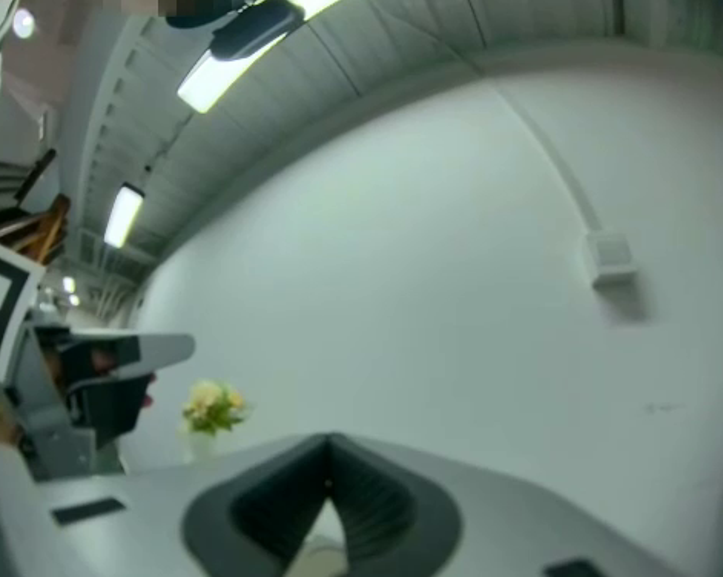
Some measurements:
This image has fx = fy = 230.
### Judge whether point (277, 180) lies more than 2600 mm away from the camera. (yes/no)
No

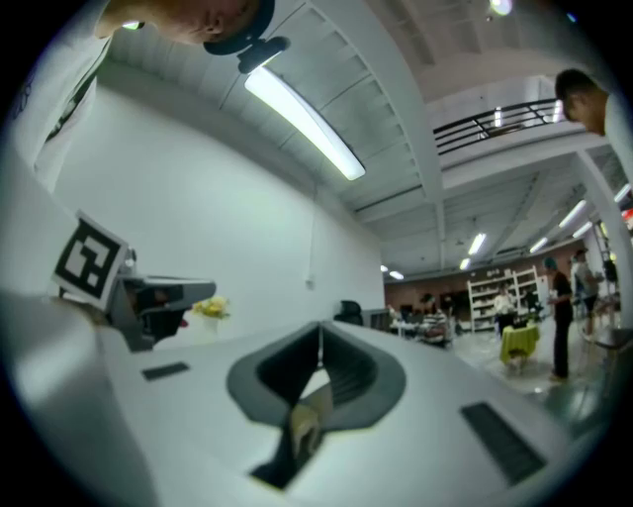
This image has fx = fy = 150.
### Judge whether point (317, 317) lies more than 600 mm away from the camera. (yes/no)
Yes

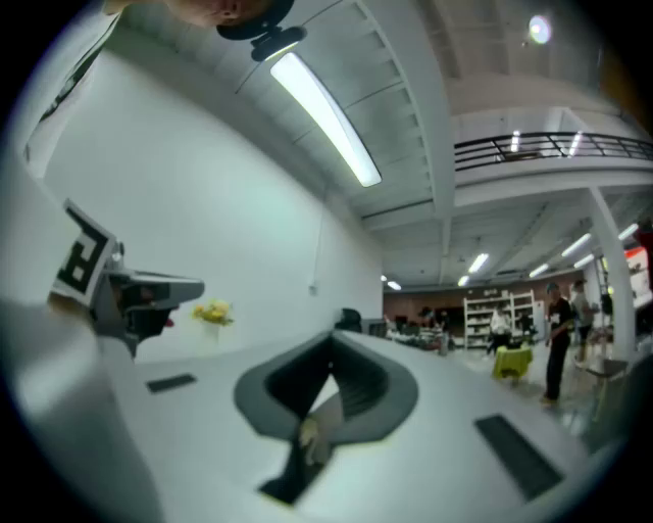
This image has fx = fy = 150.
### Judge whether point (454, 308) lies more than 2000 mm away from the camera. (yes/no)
Yes

